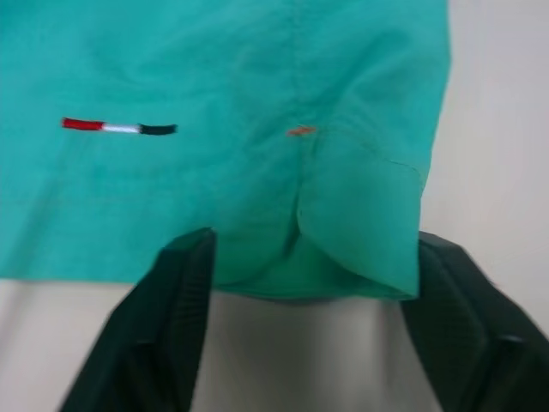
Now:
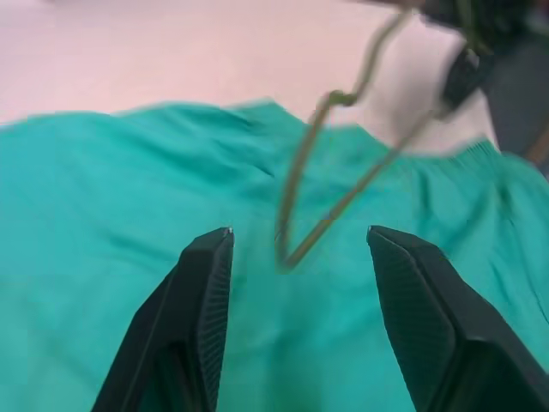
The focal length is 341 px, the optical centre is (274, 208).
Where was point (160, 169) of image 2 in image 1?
out of view
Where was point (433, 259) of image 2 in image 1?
on the gripper
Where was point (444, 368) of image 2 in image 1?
on the gripper
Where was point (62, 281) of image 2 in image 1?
out of view
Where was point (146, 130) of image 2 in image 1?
out of view
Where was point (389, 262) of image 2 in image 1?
on the gripper
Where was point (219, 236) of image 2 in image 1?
on the gripper
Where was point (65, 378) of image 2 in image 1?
out of view
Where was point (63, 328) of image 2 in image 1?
out of view
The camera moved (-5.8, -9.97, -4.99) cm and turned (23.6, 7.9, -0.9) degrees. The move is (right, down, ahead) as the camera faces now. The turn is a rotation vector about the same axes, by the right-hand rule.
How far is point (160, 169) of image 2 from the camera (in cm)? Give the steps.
In image 1: out of view, so can't triangulate
Depth ≈ 25.2 cm
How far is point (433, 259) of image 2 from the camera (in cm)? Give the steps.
In image 1: it moves with the camera, so can't triangulate
Depth ≈ 7.4 cm
